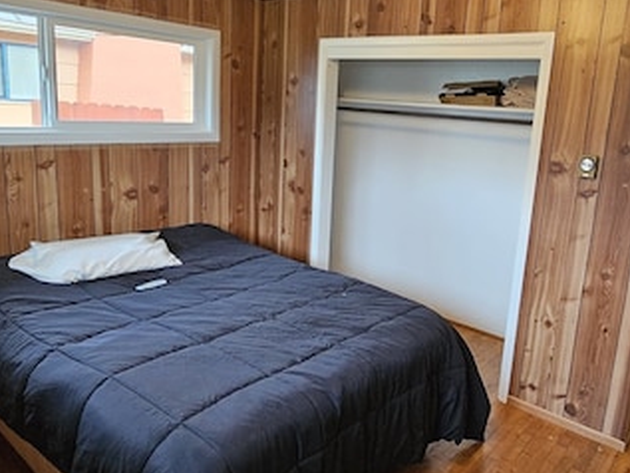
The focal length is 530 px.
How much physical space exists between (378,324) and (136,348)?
90cm

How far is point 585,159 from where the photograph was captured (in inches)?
90.7

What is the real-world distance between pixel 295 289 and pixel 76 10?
1.80 meters

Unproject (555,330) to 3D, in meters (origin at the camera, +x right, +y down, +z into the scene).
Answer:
(1.21, 0.47, 2.56)

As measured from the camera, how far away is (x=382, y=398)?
1.87 meters

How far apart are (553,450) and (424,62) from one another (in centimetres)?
242

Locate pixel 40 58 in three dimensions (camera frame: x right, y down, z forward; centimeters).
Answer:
(-137, -90, 275)

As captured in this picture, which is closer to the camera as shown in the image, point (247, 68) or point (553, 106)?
point (553, 106)

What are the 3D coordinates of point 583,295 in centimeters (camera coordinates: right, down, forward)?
(129, 28, 244)

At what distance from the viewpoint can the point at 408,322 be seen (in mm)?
2154

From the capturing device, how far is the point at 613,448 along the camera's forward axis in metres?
2.43

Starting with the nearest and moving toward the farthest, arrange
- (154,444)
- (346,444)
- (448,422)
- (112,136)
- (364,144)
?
(154,444) → (346,444) → (448,422) → (112,136) → (364,144)

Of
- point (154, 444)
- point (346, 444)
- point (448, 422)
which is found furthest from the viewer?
point (448, 422)

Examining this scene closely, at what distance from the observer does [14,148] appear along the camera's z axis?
2706 mm

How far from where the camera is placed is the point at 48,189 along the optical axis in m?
2.88

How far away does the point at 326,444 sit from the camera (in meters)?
1.67

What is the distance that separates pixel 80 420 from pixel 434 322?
1.33 metres

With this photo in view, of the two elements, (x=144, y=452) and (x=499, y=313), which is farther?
(x=499, y=313)

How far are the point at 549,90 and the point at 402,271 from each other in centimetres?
190

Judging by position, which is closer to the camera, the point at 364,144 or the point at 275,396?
the point at 275,396

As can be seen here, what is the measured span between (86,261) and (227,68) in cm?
157

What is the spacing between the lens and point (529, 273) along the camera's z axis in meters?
2.60

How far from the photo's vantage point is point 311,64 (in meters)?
3.37
